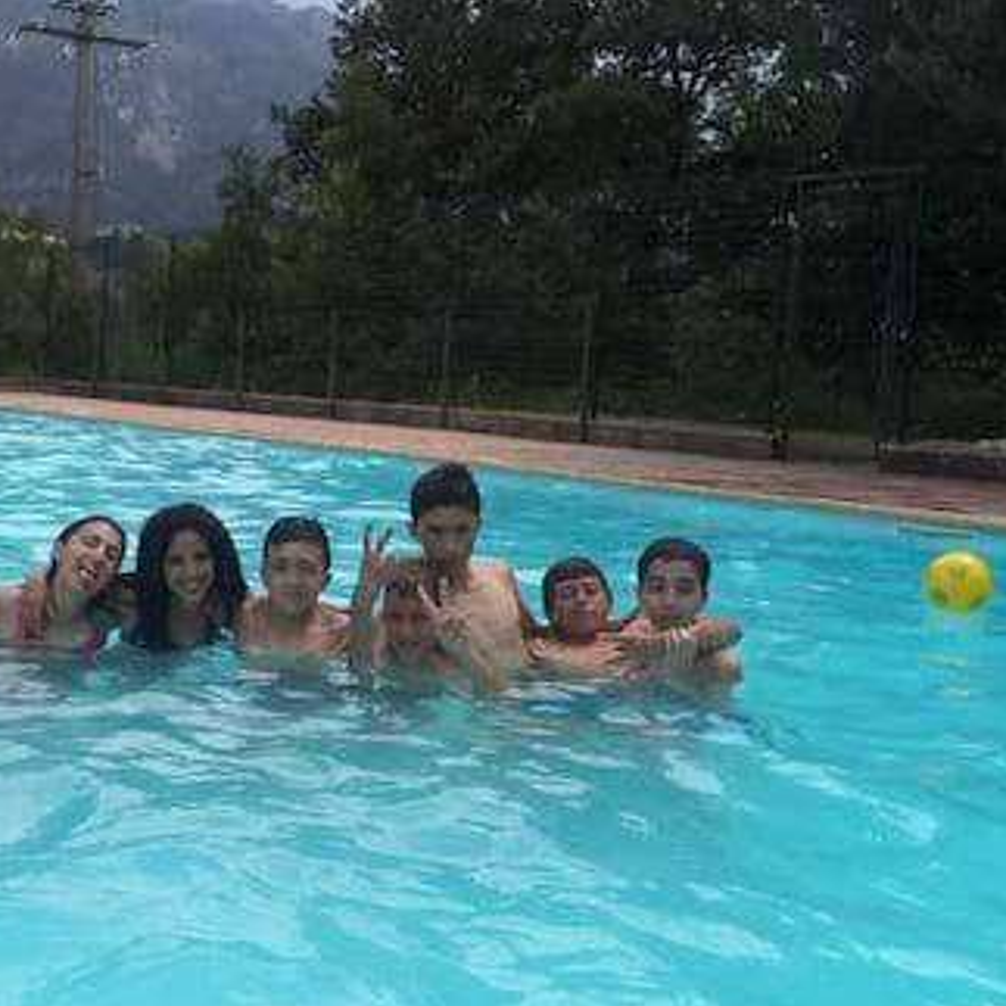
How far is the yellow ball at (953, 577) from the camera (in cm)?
818.8
